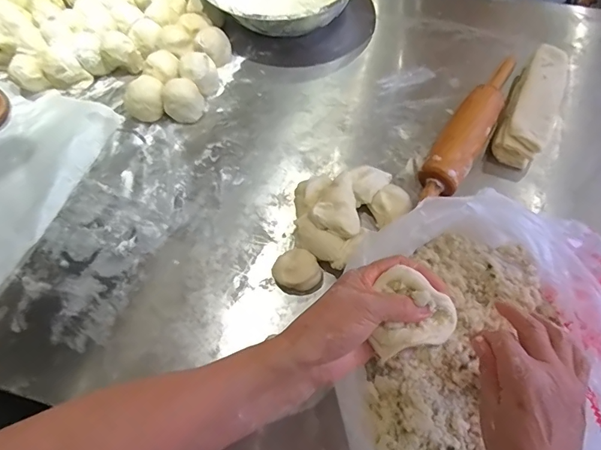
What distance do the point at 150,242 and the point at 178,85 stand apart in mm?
226

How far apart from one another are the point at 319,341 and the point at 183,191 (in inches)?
13.11

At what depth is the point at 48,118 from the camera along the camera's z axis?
676mm

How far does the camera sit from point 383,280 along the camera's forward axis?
37.0 centimetres

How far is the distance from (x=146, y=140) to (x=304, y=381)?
445mm

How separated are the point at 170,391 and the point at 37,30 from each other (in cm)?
63.0

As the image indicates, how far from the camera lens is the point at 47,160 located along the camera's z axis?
62.6 cm

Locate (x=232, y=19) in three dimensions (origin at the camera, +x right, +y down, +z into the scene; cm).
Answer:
(-11.2, -34.3, 72.9)

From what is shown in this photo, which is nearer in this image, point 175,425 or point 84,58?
point 175,425

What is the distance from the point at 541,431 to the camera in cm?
28.1

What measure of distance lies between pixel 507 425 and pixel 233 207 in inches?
15.57

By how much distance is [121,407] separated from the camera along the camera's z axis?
1.081ft

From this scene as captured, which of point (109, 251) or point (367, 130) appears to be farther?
point (367, 130)

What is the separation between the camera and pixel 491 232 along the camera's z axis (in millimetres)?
469

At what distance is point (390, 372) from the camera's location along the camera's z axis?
0.424 metres

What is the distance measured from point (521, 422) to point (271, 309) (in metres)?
0.293

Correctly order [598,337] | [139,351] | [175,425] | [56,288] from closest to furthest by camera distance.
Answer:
1. [175,425]
2. [598,337]
3. [139,351]
4. [56,288]

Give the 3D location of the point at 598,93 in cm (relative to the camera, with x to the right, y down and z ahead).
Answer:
(45.7, -20.2, 62.3)

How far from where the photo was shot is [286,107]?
64.7 centimetres

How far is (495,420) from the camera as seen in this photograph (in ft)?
1.011

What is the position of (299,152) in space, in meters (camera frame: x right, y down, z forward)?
(-0.001, -0.099, 0.593)

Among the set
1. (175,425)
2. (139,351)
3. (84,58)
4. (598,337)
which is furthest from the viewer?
(84,58)
